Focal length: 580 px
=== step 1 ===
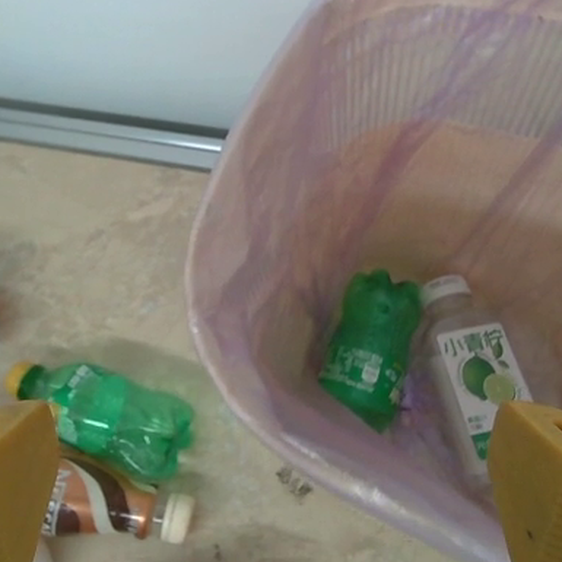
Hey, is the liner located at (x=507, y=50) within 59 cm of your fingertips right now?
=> Yes
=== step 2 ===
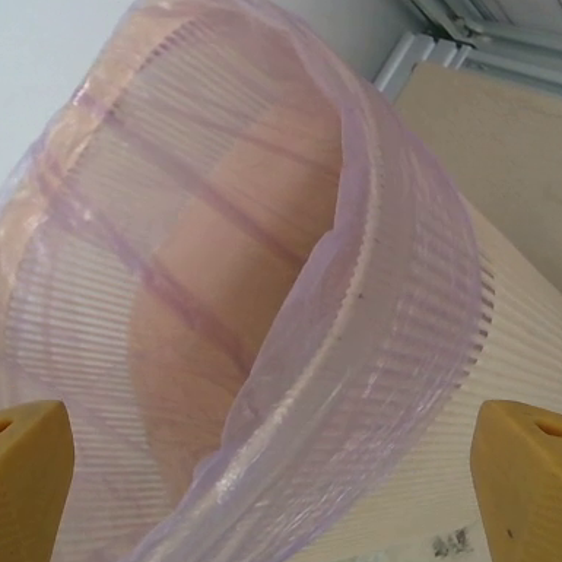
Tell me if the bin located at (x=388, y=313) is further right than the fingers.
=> Yes
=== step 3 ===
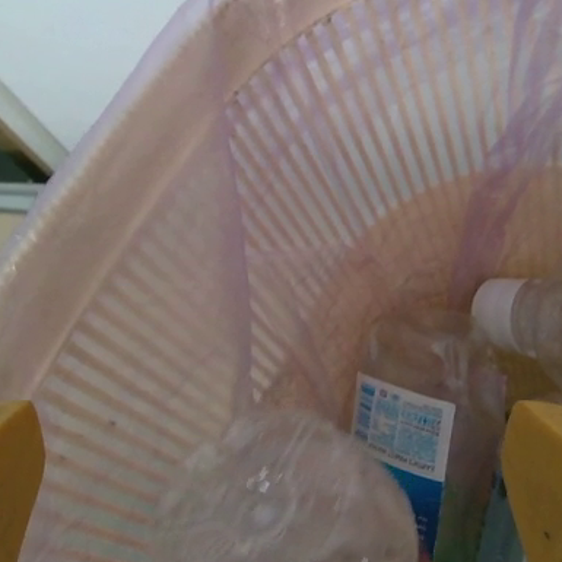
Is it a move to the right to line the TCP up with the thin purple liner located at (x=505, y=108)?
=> Yes
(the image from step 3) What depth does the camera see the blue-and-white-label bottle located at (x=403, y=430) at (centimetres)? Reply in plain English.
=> Approximately 21.2 cm.
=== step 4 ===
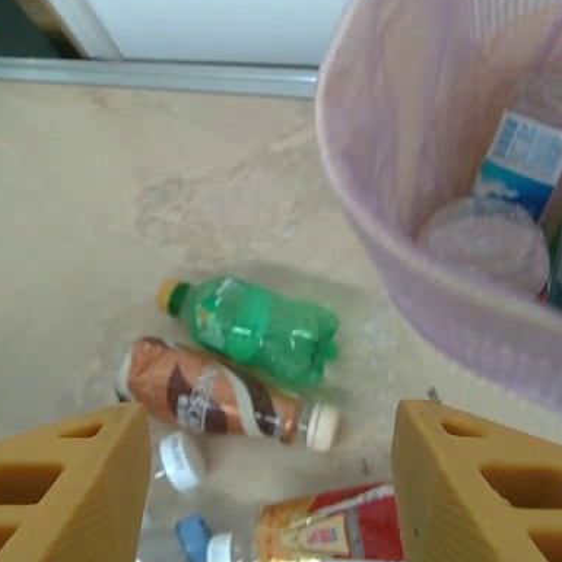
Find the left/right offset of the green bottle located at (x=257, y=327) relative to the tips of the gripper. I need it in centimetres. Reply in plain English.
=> 1.2 cm to the left, more or less.
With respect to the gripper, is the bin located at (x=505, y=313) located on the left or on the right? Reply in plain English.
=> For the bin located at (x=505, y=313), it's right.
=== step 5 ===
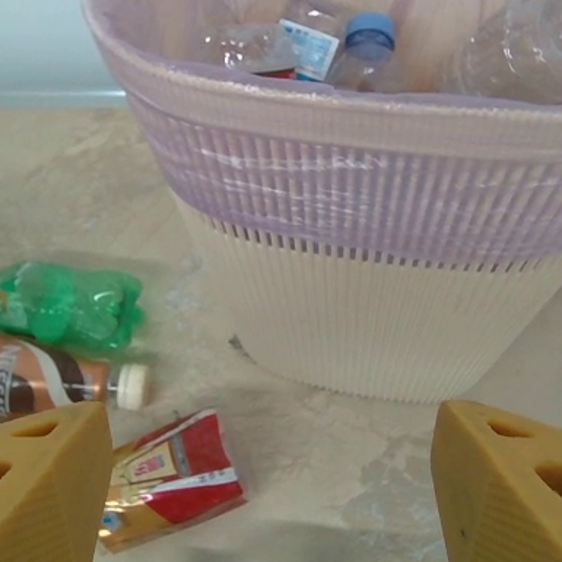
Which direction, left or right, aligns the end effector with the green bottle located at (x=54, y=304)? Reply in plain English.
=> Left, judging by the image.
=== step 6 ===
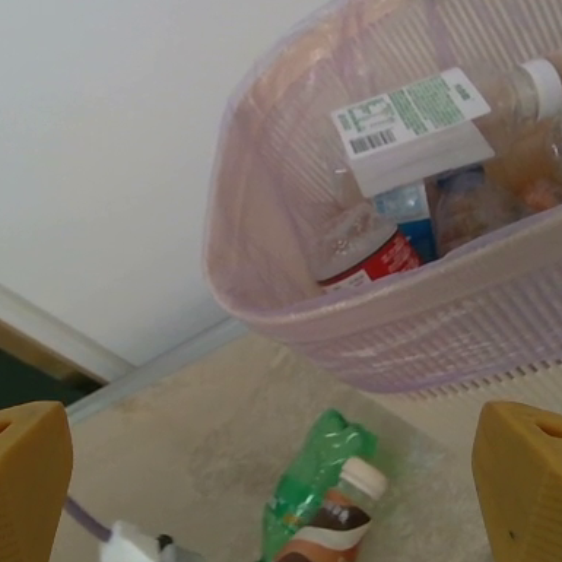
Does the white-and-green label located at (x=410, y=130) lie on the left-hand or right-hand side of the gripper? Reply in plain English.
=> For the white-and-green label located at (x=410, y=130), it's right.
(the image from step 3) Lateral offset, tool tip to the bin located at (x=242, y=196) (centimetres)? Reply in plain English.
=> My estimate is 0.9 cm to the left.
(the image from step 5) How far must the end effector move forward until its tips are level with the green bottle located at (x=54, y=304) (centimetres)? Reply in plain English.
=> 28.2 cm from the fingertips.
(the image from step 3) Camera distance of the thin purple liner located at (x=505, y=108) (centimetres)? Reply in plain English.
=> Around 18.3 cm.
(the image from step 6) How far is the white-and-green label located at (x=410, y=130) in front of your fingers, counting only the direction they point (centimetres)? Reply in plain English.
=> 28.4 cm in the pointing direction.
